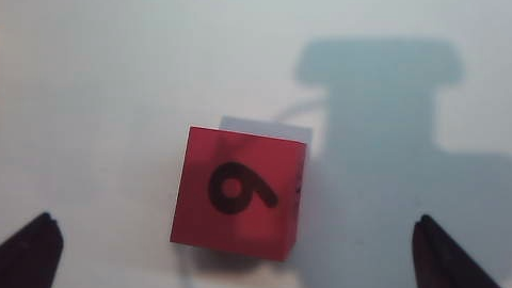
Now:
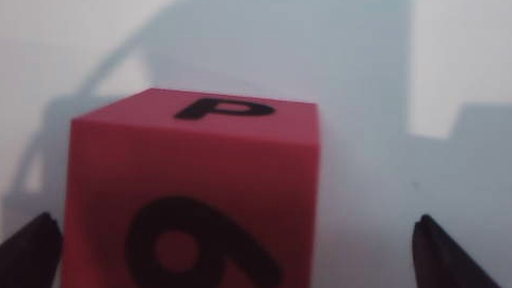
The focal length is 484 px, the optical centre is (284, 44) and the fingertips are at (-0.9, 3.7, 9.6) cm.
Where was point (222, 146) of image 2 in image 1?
[255, 140]
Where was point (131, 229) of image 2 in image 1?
[212, 177]
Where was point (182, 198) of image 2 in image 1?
[236, 163]
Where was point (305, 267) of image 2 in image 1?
[288, 197]
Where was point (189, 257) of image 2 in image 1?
[237, 191]
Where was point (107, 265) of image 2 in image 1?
[199, 193]
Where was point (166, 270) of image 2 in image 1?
[226, 196]
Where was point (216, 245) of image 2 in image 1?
[249, 185]
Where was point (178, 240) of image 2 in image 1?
[232, 183]
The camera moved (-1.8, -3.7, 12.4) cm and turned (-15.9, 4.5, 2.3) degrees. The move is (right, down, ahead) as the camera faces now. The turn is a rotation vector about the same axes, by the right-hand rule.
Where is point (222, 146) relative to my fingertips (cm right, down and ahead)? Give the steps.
In image 1: (255, 140)
Lens distortion: small
With the camera's turn undone = (255, 140) rotated by (15.9, -4.5, -2.3) degrees = (218, 6)
Disparity in y = 6 - 146 = -140 px
Pixels from centre = 6 - 44 = -38 px
Depth = (focal length · move down - pixels from centre · move ahead) / disparity = (484 · (-3.7) - (-38) · 12.4) / (-140) = (-1790.8 - (-471.2)) / (-140) = -1319.6 / (-140) = 9.4 cm
Right of the camera = (x - centre x) · depth / focal length = (222 - 284) · 9.4 / 484 = -1.2 cm
Down from the camera = (y - centre y) · depth / focal length = (146 - 44) · 9.4 / 484 = 2.0 cm
From the fingertips = (right, down, depth) - fingertips = (-1.2, 2.0, 9.4) - (-0.9, 3.7, 9.6) = (-0.3, -1.7, -0.2) cm
Between the fingers? maybe
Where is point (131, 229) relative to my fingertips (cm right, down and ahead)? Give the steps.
In image 1: (212, 177)
Lens distortion: small
With the camera's turn undone = (212, 177) rotated by (15.9, -4.5, -2.3) degrees = (178, 44)
Disparity in y = 44 - 229 = -185 px
Pixels from centre = 44 - 44 = 0 px
Depth = (focal length · move down - pixels from centre · move ahead) / disparity = (484 · (-3.7) - 0 · 12.4) / (-185) = (-1790.8 - 0) / (-185) = -1790.8 / (-185) = 9.7 cm
Right of the camera = (x - centre x) · depth / focal length = (131 - 284) · 9.7 / 484 = -3.1 cm
Down from the camera = (y - centre y) · depth / focal length = (229 - 44) · 9.7 / 484 = 3.7 cm
From the fingertips = (right, down, depth) - fingertips = (-3.1, 3.7, 9.7) - (-0.9, 3.7, 9.6) = (-2.2, 0.0, 0.1) cm
Between the fingers? maybe
